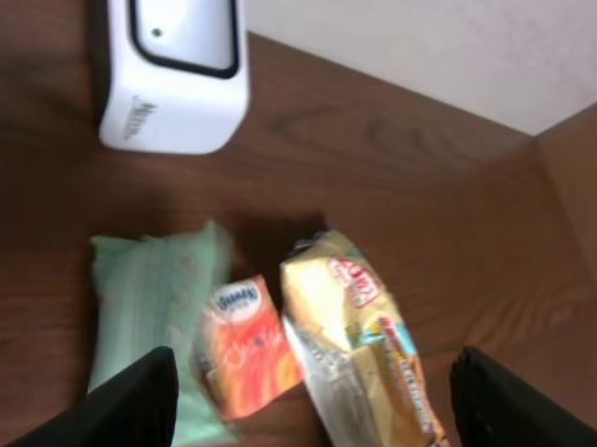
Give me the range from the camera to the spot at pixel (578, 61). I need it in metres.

Somewhere near 0.58 m.

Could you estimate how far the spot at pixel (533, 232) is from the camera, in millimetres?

It's 660 mm away.

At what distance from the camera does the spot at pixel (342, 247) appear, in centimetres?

The depth is 29 cm.

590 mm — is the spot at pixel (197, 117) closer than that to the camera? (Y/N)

Y.

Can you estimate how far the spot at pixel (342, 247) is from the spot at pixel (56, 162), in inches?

It's about 7 in.

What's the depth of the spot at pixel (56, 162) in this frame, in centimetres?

25 cm or so.

